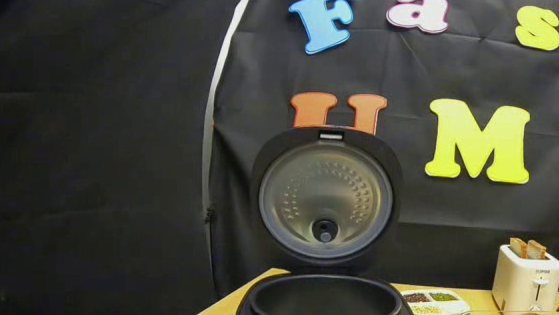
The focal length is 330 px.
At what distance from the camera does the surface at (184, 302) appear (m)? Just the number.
0.949
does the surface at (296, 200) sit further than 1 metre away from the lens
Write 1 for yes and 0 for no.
0
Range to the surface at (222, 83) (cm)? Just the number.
113.9
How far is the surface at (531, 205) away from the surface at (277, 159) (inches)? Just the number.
31.2
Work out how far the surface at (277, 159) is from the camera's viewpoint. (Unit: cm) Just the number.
43.2
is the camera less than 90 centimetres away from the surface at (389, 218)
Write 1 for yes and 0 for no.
1
